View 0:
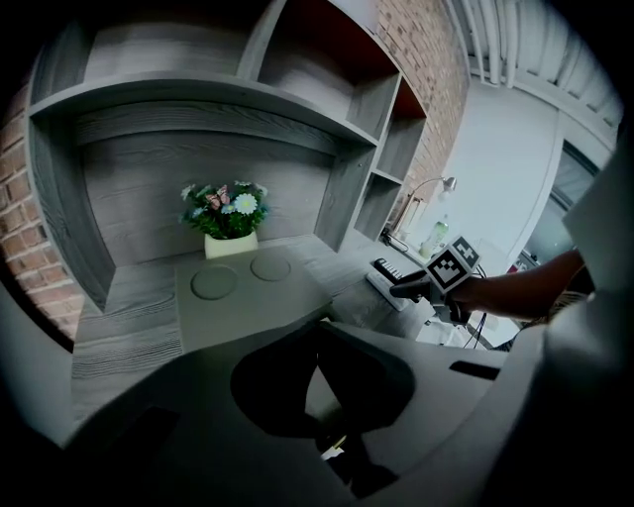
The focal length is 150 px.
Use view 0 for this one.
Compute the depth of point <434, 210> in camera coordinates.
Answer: 57.2in.
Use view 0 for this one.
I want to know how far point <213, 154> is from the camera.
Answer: 9.3in.
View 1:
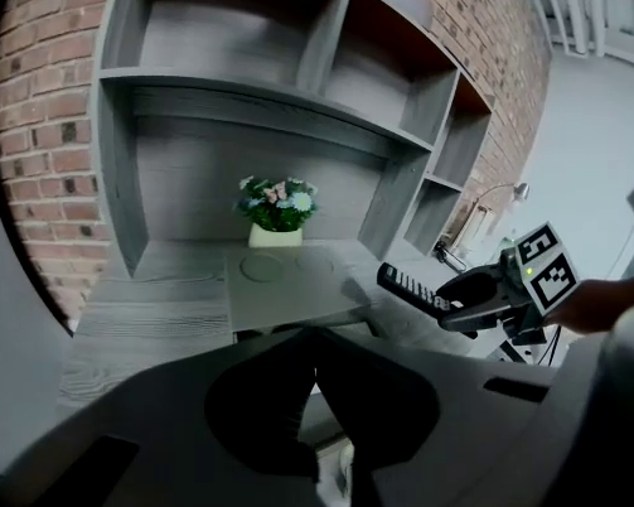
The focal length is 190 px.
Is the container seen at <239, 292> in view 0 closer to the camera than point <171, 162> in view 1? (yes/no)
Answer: Yes.
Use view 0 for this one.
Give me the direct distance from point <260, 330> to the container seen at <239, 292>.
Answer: 2.9in.
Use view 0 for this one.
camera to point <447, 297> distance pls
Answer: 8.5in.
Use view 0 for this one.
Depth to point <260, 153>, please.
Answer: 11.5in.
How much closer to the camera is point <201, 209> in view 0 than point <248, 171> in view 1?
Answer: 5.7in.
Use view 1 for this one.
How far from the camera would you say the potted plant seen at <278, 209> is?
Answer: 15.3in.
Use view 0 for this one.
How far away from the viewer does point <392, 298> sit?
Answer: 14.1in.
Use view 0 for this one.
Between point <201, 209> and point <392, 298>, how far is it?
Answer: 18.8in.
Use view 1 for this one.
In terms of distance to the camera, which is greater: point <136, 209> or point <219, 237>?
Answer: Point <219, 237>.
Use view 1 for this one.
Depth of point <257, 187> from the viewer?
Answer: 14.1in.
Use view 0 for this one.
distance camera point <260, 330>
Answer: 7.3in.
